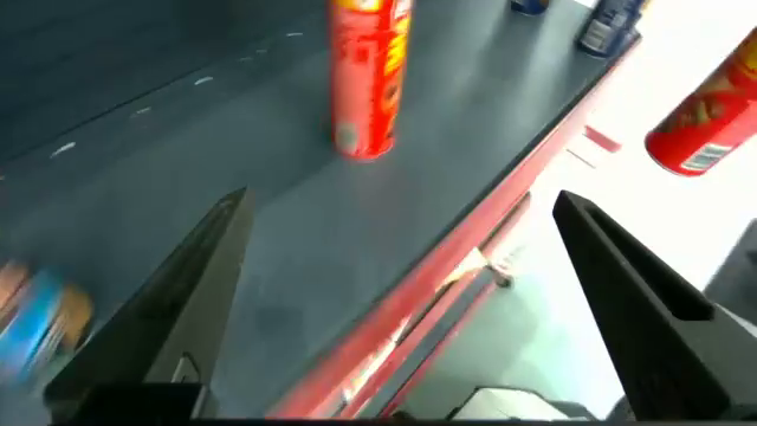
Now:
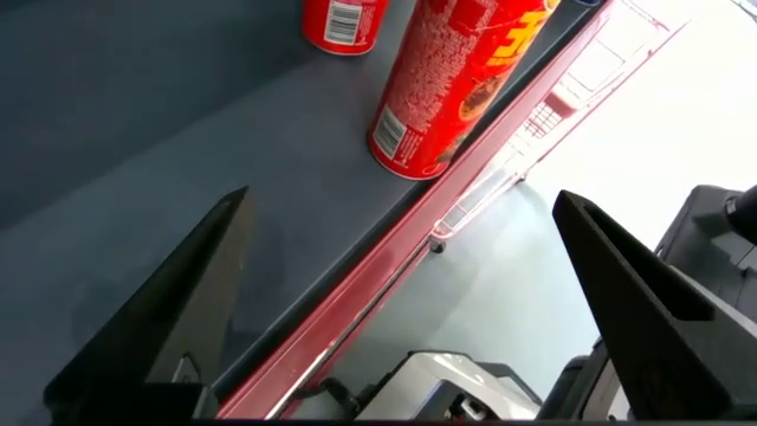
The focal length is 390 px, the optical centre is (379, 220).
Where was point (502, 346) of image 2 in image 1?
[579, 386]
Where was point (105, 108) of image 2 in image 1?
[217, 196]
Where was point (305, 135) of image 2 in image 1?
[350, 207]
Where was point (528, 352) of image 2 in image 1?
[610, 394]
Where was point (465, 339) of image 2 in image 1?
[537, 377]
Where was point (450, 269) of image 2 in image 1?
[519, 305]
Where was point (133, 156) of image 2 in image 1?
hidden
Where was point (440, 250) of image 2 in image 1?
[507, 285]
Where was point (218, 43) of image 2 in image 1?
[290, 140]
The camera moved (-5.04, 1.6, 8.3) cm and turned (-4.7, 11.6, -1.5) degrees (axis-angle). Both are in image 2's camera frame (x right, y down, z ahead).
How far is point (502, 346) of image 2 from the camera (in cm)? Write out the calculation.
In image 1: (579, 386)
Lens distortion: small
Without the rotation = (579, 386) rotated by (4.7, -11.6, 1.5) degrees = (480, 342)
Parallax in x = 480 - 502 = -22 px
Pixels from centre = 480 - 379 = 101 px
Depth = (focal length * move right - pixels from centre * move ahead) / parallax = (390 * (-5.04) - 101 * 8.3) / (-22) = (-1965.6 - 838.3) / (-22) = -2803.9 / (-22) = 127.5 cm
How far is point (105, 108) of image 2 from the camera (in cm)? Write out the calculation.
In image 1: (217, 196)
Lens distortion: small
Without the rotation = (217, 196) rotated by (4.7, -11.6, 1.5) degrees = (113, 153)
Parallax in y = 153 - 108 = 45 px
Pixels from centre = 153 - 220 = -67 px
Depth = (focal length * move down - pixels from centre * move ahead) / parallax = (390 * 1.6 - (-67) * 8.3) / 45 = (624 - (-556.1)) / 45 = 1180.1 / 45 = 26.2 cm
